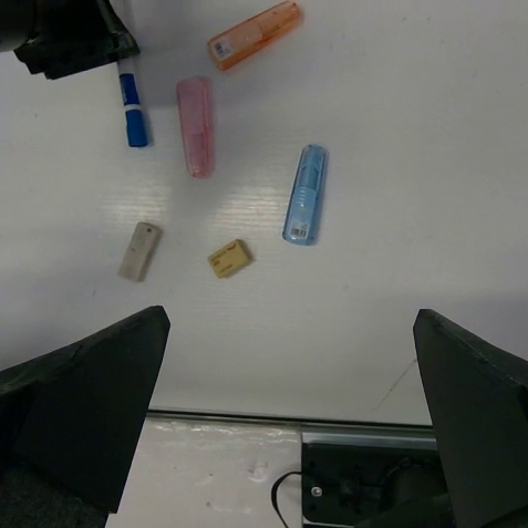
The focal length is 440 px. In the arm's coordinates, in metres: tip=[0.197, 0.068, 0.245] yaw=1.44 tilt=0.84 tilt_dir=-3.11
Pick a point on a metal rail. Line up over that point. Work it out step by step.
Metal rail: pixel (384, 426)
Spot straight below the gripper: (347, 273)
Gap right in the picture ~ 0.032 m
Gap up in the picture ~ -0.138 m
Picture right, in the arm's axes = (cos(yaw), sin(yaw)) = (cos(1.44), sin(1.44)) = (0.130, 0.991)
Picture up, in the arm's axes = (-sin(yaw), cos(yaw)) = (-0.991, 0.130)
Move = gap right * picture right + gap up * picture up = 0.032 * (0.130, 0.991) + (-0.138) * (-0.991, 0.130) = (0.141, 0.014) m
New position = tip + move = (0.197, 0.068) + (0.141, 0.014) = (0.338, 0.082) m
Length of the move = sqrt(0.141**2 + 0.014**2) = 0.142 m
Lined up before the move (within 0.02 m)? 0.142 >= 0.02, so no
